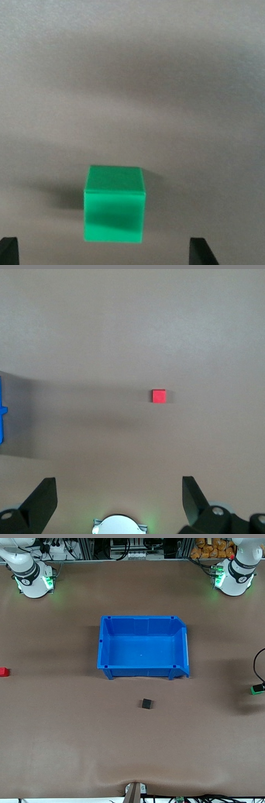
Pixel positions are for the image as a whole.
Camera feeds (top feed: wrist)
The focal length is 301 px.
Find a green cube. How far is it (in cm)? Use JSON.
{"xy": [115, 203], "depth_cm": 16.0}
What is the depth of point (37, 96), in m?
0.178
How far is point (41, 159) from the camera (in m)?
0.191
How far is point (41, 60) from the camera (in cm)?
17.1
